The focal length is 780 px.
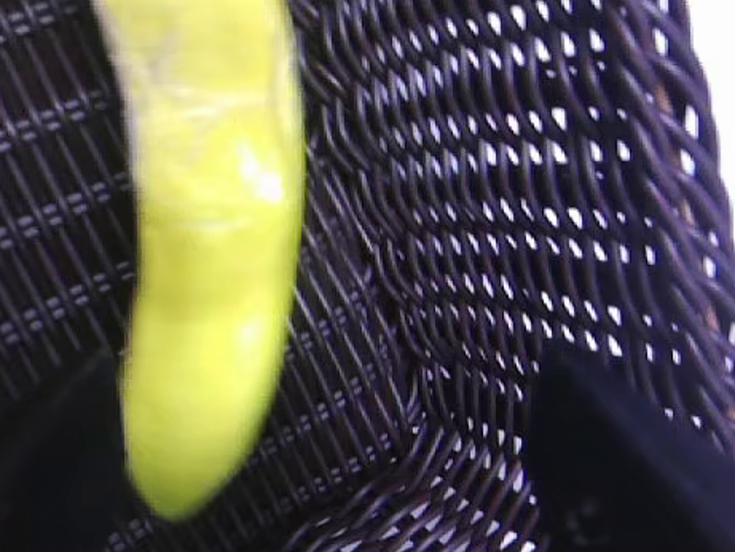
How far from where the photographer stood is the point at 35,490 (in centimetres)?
8.7

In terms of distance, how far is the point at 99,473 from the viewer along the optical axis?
0.108 meters

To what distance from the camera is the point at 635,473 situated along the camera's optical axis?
91 mm

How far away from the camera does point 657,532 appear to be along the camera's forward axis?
3.38 inches

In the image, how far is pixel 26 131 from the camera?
0.588ft

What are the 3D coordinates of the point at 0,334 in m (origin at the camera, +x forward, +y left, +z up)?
(0.185, 0.088, -0.014)

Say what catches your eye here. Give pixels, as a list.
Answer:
- banana (209, 197)

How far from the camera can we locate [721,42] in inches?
9.96

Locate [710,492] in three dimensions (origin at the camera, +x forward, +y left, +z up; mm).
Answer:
(83, -35, -22)

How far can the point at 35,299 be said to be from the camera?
0.187 meters

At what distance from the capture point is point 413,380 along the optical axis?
0.755 ft
